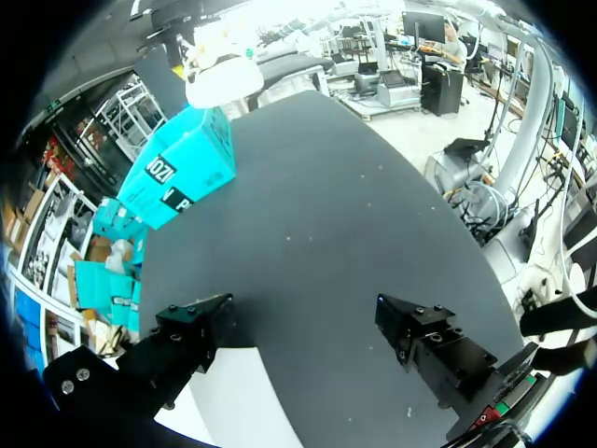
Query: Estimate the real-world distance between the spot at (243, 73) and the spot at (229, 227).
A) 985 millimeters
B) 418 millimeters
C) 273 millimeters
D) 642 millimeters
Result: C
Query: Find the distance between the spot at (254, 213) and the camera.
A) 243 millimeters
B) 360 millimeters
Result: B
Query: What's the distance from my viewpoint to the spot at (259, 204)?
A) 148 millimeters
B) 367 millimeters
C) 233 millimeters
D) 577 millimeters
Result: B
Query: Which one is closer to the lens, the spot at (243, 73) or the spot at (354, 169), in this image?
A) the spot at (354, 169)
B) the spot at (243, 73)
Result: B
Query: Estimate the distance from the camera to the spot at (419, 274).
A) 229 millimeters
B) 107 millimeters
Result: A
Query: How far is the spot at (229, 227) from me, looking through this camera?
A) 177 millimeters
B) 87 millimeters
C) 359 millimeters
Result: C
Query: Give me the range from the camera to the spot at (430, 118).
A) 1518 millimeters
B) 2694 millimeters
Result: A
